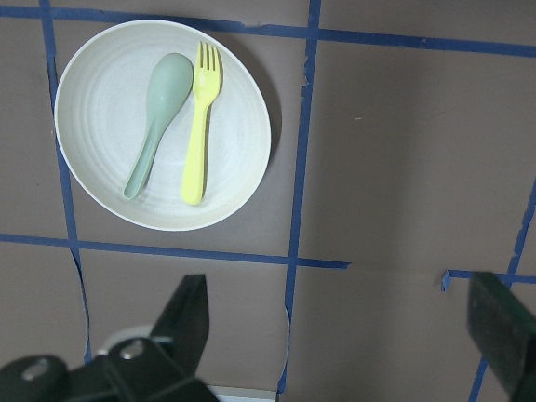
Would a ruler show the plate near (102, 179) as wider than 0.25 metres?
no
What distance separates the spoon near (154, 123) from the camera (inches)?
16.1 inches
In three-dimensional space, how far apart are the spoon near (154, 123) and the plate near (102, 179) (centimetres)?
7.8 centimetres
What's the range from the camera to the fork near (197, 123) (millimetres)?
409 millimetres
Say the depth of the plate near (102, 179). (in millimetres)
425 millimetres
